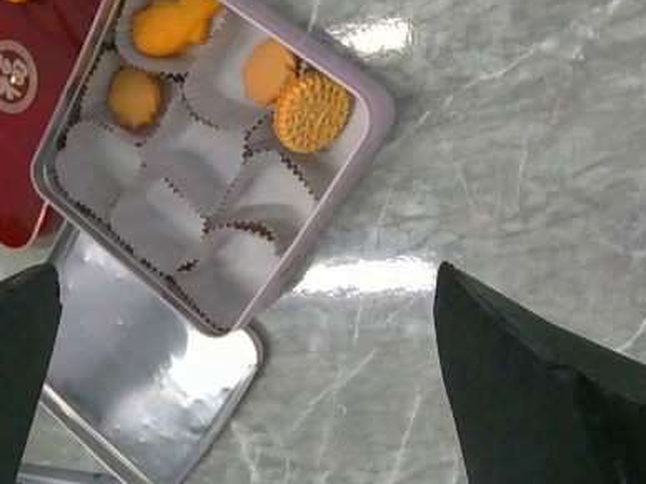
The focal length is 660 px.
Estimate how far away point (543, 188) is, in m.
0.365
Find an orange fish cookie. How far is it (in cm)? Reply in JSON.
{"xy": [170, 25], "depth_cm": 41.9}
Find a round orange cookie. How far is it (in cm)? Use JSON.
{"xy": [132, 88], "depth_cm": 43.9}
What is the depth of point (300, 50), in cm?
35.3
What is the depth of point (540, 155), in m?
0.362
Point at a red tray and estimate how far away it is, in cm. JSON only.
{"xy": [22, 54], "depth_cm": 50.0}
